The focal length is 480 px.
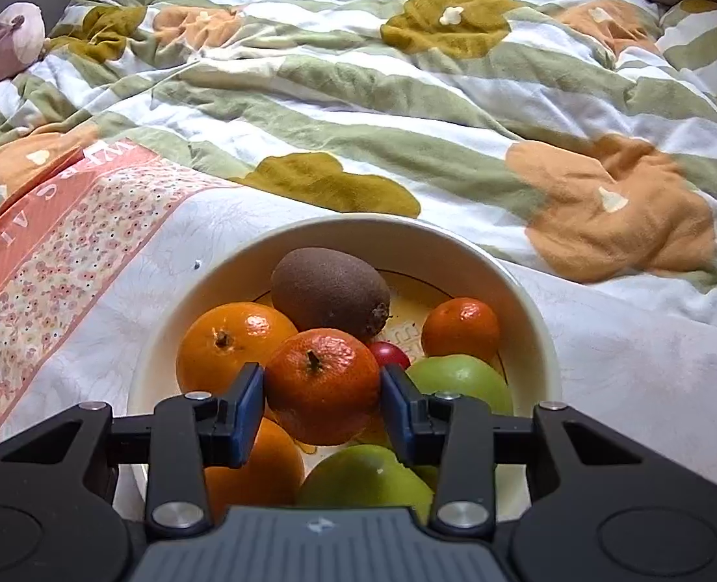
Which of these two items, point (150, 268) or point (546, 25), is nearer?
point (150, 268)

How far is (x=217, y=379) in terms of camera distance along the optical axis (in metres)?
0.197

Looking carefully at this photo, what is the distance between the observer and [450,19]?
2.473ft

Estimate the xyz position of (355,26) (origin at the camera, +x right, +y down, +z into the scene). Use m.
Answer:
(0.003, -0.501, 0.826)

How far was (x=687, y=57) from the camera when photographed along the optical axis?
0.681 m

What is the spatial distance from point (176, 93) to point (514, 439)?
0.928 meters

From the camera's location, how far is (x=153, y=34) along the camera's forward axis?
914 mm

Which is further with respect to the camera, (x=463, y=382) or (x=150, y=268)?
(x=150, y=268)

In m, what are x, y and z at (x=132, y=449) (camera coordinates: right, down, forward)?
(-0.044, 0.033, 0.086)

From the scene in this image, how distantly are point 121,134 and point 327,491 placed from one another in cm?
85.2

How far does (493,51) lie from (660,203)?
0.356 m

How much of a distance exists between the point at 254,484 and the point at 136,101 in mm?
915

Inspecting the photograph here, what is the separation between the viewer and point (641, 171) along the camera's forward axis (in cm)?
53.2

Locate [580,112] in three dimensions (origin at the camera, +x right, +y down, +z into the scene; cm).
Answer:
(31.2, -24.1, 59.0)

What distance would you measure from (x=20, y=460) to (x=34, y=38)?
1209 mm

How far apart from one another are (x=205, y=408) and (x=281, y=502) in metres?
0.090

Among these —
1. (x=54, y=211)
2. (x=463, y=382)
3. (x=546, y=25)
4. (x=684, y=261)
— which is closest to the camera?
(x=463, y=382)

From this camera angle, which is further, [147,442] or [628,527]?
[147,442]

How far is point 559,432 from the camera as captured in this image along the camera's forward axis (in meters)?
0.082

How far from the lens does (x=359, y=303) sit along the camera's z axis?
0.746 ft

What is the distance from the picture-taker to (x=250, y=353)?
0.200 metres

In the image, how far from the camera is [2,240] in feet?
1.156

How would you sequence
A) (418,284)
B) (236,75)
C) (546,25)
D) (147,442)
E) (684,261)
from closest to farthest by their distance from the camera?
(147,442) < (418,284) < (684,261) < (546,25) < (236,75)
